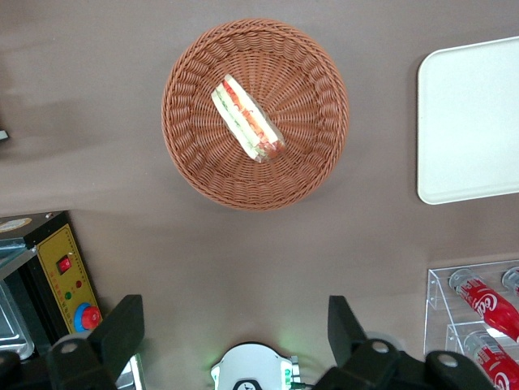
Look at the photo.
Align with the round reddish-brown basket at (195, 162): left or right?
left
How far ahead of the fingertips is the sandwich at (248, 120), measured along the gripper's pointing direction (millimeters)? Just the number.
310
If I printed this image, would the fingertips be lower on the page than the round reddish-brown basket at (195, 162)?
yes
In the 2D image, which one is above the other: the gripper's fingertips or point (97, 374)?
the gripper's fingertips
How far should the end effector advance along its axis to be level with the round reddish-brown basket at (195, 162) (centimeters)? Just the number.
39.0
